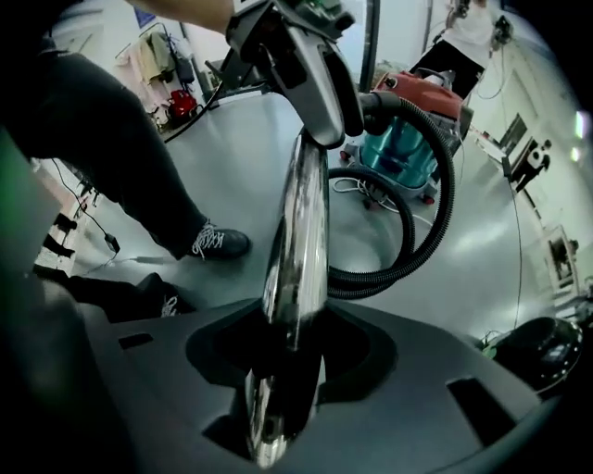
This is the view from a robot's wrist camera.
Q1. How far does the camera sit from the surface at x=192, y=306 in millimeters? Number only.
A1. 370

Q2. Work out how far the surface at x=209, y=245 is from the camera's viewpoint. Measure in millimeters. Number only.
A2. 397

Q3. Guess how far the surface at x=248, y=146 is from the lens. Measure in millimeters. Number only.
A3. 786

Q4. How far does the camera sit from the surface at x=184, y=180 in millimeters? Number only.
A4. 686

